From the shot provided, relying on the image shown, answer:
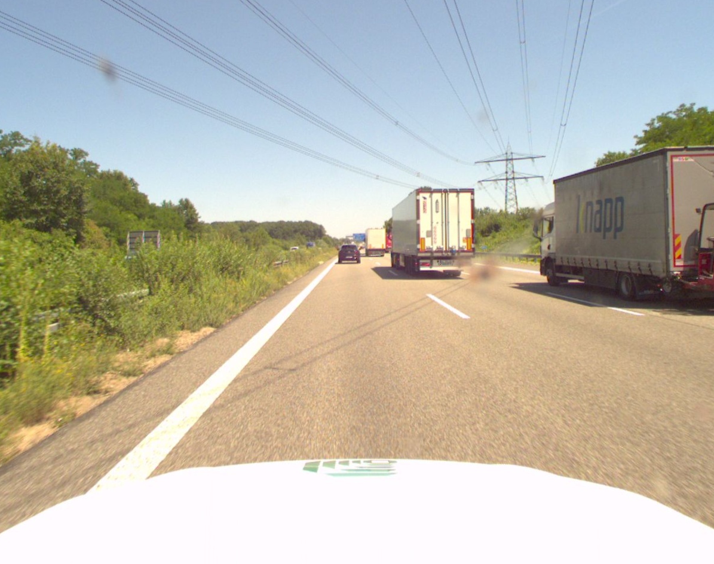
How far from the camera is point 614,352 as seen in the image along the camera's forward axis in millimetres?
8126

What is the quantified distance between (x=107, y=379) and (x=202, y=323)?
4.46 meters

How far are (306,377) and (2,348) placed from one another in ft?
10.2

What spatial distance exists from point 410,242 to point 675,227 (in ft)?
52.9

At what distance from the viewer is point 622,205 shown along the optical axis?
50.2 ft

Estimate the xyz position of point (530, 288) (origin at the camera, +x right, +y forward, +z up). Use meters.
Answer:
(5.77, 19.62, -0.18)

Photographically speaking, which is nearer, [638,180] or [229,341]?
[229,341]

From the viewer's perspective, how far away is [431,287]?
822 inches

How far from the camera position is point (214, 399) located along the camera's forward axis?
19.2ft

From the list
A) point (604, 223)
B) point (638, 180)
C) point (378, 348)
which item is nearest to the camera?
point (378, 348)

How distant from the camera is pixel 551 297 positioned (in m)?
16.4

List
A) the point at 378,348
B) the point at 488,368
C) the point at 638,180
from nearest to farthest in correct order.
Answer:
the point at 488,368, the point at 378,348, the point at 638,180

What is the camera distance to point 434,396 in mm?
5793

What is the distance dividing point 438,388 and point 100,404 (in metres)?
3.43

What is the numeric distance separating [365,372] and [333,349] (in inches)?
62.5

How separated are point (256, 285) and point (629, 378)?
13.1 meters

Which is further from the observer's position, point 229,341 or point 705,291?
point 705,291

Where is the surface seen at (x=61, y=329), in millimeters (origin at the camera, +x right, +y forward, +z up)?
(-3436, 6693, -535)

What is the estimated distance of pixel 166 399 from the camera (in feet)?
19.2

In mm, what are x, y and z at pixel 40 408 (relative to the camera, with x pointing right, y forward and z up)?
(-2807, 5148, -1096)

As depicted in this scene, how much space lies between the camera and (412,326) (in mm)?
10906

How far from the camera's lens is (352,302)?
51.9ft

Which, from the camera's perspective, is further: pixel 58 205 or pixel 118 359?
pixel 58 205
